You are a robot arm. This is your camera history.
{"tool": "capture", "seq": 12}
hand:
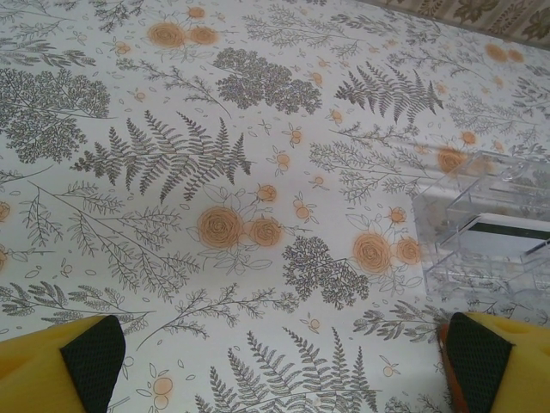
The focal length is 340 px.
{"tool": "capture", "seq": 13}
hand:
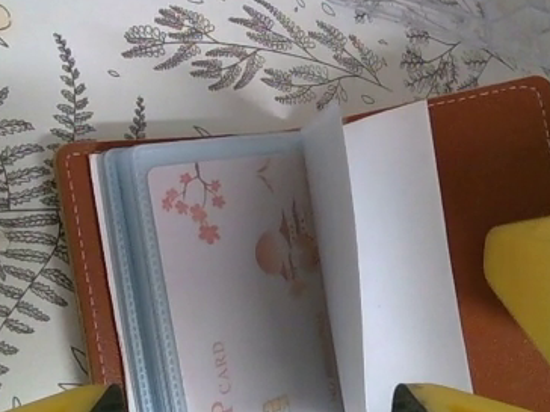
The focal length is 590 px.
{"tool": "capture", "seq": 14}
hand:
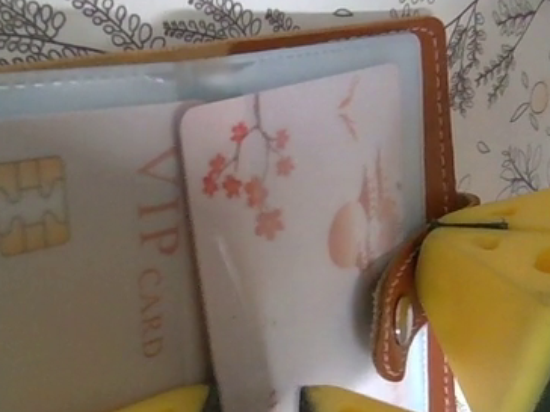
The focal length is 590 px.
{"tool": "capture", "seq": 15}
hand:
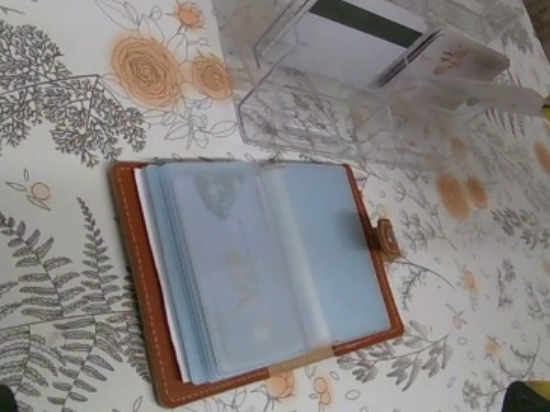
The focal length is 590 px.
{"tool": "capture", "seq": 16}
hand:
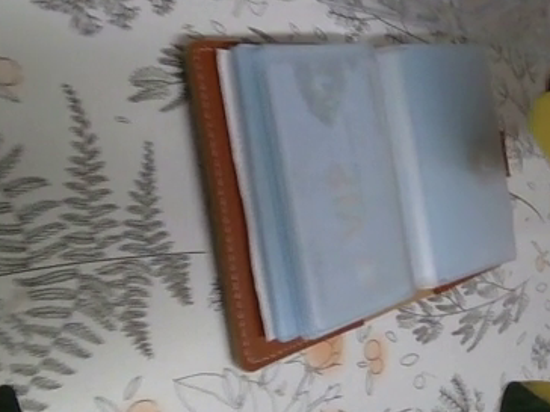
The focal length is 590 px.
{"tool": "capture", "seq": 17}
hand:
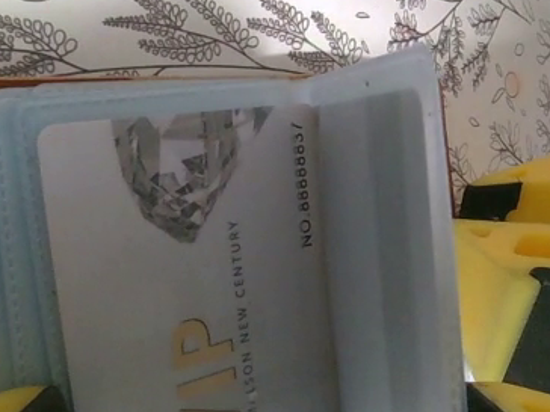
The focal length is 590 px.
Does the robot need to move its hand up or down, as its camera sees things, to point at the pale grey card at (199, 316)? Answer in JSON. {"value": "up"}
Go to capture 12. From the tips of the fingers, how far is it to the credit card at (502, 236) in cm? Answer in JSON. {"value_cm": 28.4}
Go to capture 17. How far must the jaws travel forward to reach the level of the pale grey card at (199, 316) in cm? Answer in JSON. {"value_cm": 1.1}
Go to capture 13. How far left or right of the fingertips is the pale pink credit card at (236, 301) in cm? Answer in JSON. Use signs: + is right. {"right_cm": -0.5}
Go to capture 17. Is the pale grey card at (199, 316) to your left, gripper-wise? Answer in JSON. {"value": true}
